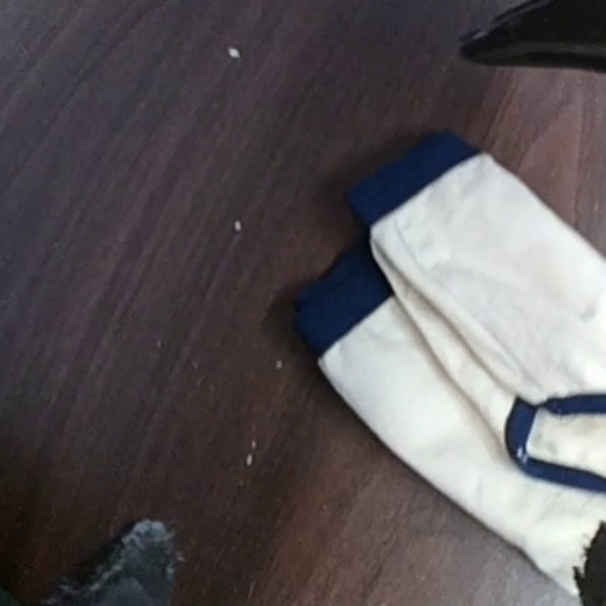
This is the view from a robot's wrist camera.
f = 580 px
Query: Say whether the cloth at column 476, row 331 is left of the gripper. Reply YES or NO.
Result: NO
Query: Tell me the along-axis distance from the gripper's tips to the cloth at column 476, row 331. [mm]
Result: about 91 mm
